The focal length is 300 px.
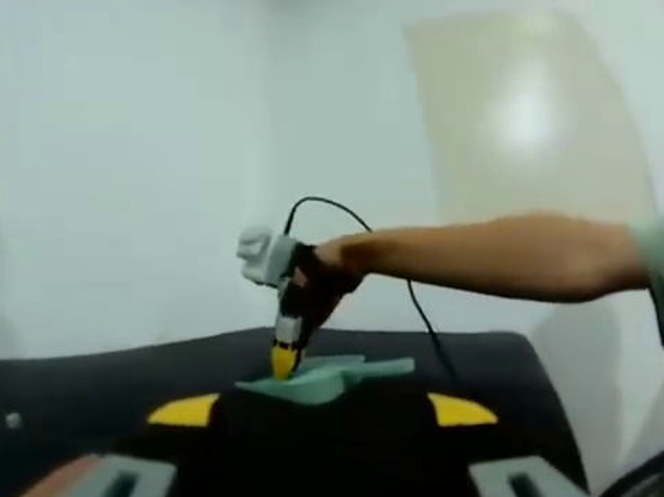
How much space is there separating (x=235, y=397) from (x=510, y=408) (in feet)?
0.92

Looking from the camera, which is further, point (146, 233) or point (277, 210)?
point (277, 210)

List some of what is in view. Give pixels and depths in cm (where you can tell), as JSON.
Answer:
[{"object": "small pale scrap", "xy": [14, 420]}, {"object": "green dustpan", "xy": [330, 376], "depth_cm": 29.2}, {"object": "tabletop", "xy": [73, 391]}, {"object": "white wall", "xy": [116, 130], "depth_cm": 45.7}]

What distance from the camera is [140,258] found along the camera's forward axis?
1.680 ft

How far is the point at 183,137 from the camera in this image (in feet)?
2.02

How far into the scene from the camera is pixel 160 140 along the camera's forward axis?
1.825 feet

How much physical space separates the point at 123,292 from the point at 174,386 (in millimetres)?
291

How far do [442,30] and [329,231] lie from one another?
71.8cm

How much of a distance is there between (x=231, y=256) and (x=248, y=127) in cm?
39.5

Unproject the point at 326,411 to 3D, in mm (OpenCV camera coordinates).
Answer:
(-5, 153, 247)

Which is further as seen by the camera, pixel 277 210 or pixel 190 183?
pixel 277 210

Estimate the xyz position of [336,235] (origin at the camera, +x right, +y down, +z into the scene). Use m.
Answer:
(0.011, -0.036, 0.789)

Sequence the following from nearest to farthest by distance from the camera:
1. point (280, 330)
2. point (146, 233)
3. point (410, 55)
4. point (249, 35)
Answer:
point (280, 330)
point (146, 233)
point (410, 55)
point (249, 35)

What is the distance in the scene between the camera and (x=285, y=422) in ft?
0.73

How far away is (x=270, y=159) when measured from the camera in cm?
89.3

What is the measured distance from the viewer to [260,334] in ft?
2.22

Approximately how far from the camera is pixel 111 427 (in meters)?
0.17

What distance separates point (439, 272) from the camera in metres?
0.26
